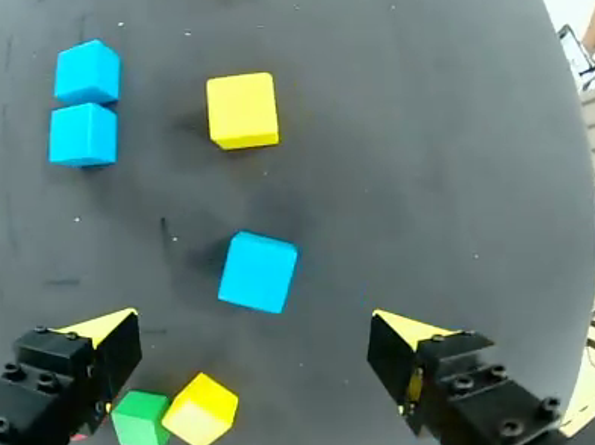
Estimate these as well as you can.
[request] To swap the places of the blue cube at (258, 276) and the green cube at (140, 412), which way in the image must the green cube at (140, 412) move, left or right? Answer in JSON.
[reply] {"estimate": "right"}
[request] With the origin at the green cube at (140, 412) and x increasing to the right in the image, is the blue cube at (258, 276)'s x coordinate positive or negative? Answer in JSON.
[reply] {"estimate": "positive"}
